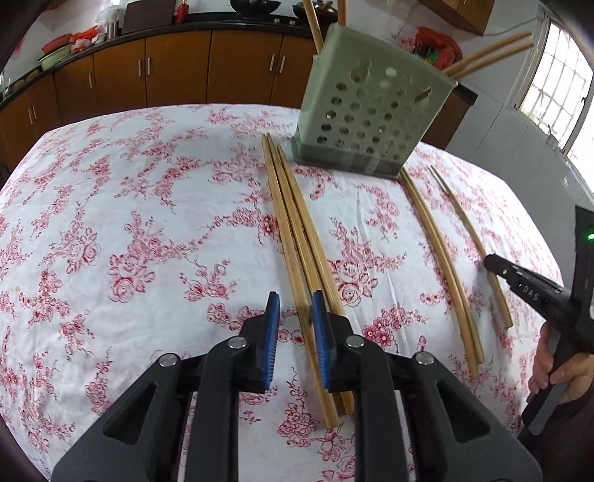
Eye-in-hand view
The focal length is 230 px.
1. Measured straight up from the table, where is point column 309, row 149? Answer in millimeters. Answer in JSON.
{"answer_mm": 16}
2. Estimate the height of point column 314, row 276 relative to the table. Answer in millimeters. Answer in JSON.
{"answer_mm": 0}
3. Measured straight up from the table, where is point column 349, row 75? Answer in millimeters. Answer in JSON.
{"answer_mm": 99}
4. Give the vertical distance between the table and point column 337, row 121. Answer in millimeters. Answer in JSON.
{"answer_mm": 52}
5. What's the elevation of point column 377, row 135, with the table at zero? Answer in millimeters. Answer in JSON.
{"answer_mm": 48}
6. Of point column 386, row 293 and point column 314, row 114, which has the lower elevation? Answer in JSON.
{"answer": "point column 386, row 293"}
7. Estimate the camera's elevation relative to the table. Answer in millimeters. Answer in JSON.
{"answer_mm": 125}
